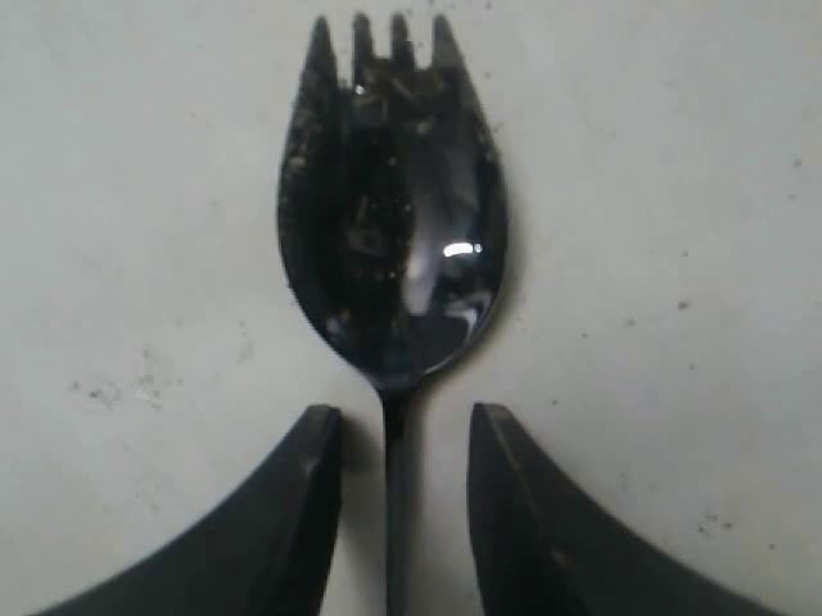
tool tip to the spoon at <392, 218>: 4.5 cm.
